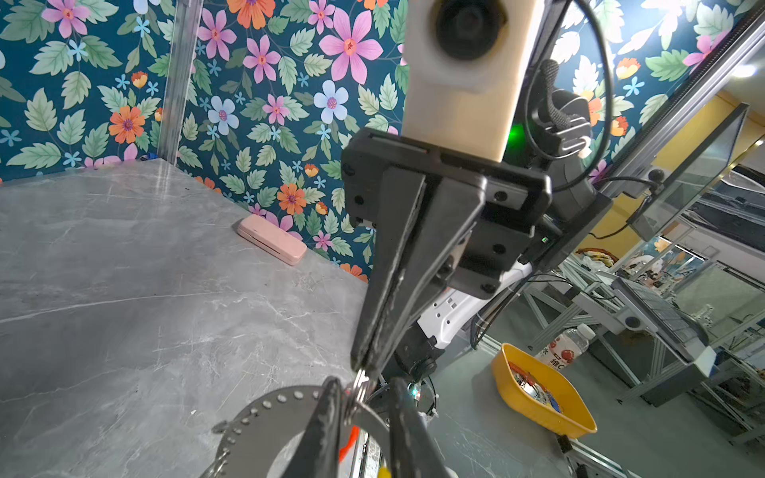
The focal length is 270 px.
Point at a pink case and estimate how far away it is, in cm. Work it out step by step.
Pixel: (256, 230)
Edge pixels: (242, 220), (302, 257)
Size in pixels = √((302 - 242)² + (257 - 220)²) = 70 px
Real size ≈ 16.6 cm
Depth = focal length × real size / size in pixels = 270 × 16.6 / 70 = 64.0 cm
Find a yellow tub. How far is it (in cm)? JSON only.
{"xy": [572, 422], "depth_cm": 60.6}
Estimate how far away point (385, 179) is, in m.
0.130
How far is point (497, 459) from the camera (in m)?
0.518
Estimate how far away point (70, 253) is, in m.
0.420
